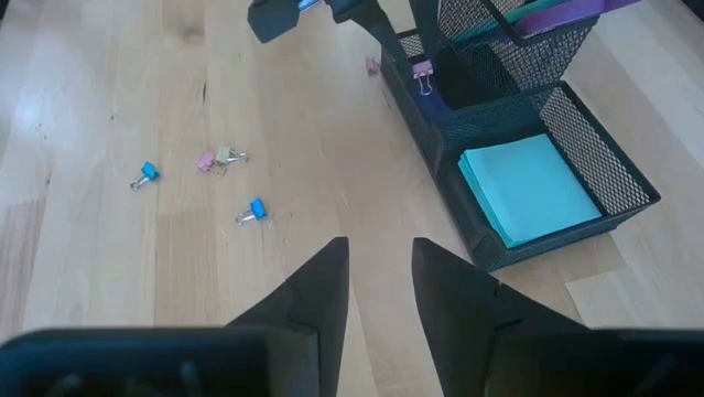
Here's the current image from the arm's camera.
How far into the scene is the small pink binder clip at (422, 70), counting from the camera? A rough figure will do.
About 12 inches from the camera.

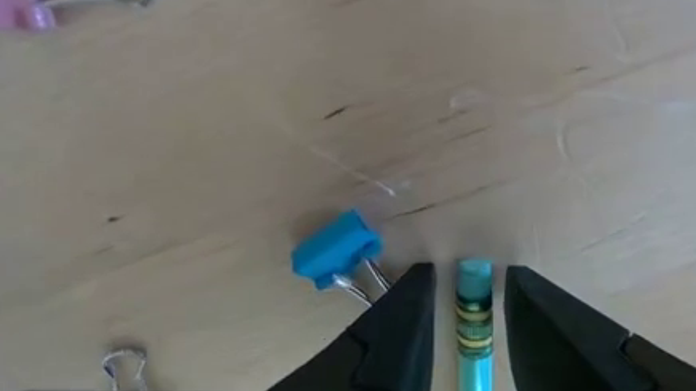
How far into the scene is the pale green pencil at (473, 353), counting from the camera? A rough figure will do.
About 4 inches from the camera.

